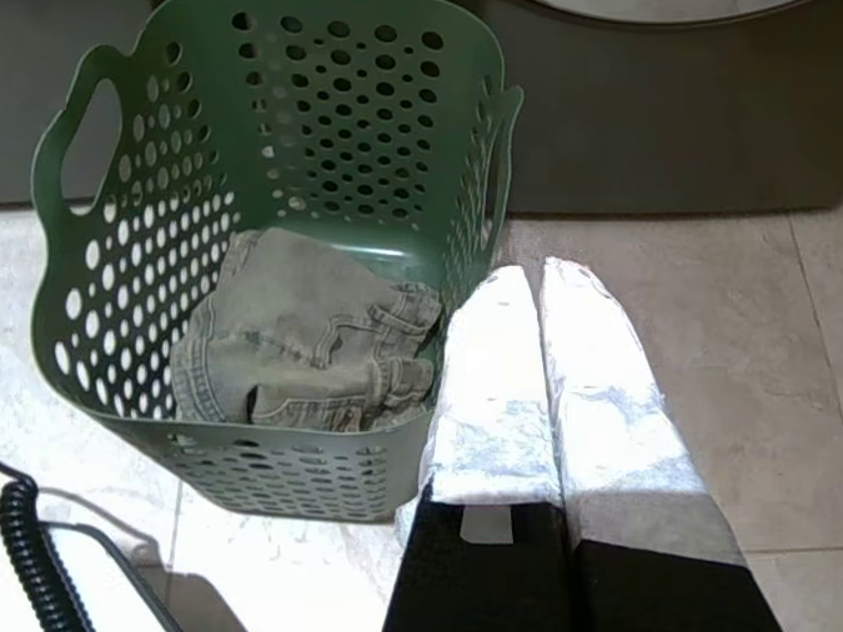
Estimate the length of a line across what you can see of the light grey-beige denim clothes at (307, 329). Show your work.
Real span ≈ 23.0 cm
Edges: (189, 321), (431, 339)
Span in pixels = √((431 − 189)² + (339 − 321)²) = 243 px
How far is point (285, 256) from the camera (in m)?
0.734
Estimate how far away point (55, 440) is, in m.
0.753
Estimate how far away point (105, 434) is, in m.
0.761
